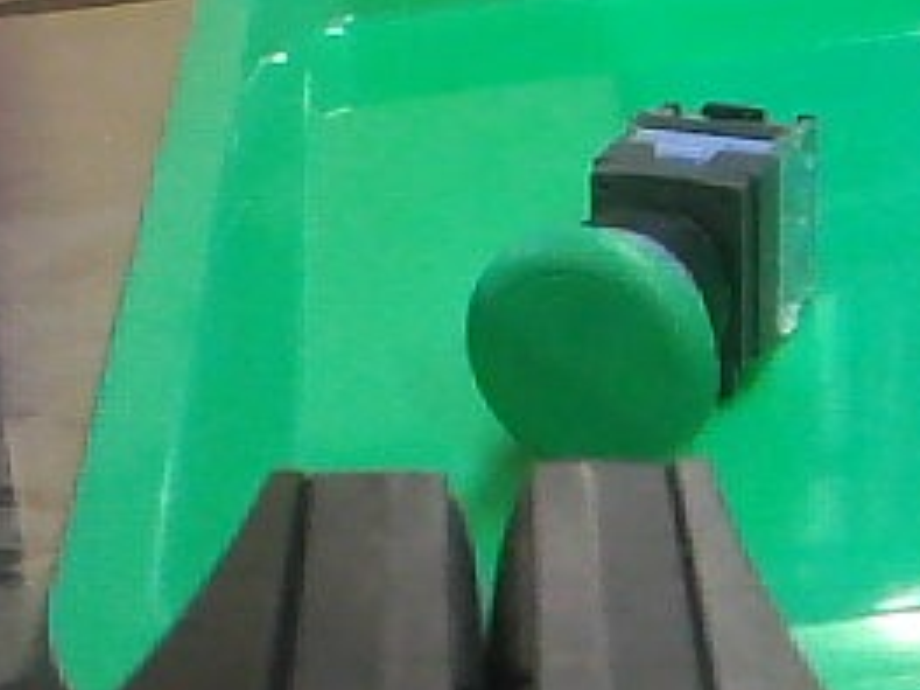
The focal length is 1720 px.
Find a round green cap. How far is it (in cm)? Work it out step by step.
Location: (589, 327)
Edges: (470, 341), (715, 341)
Size in pixels = 715 − 470 = 245 px
Actual size ≈ 3.7 cm
Distance from the camera = focal length × actual size ÷ size in pixels = 1720 × 3.7 ÷ 245 = 26.0 cm
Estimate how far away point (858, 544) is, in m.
0.245
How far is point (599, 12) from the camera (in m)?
0.459
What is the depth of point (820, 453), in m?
0.265
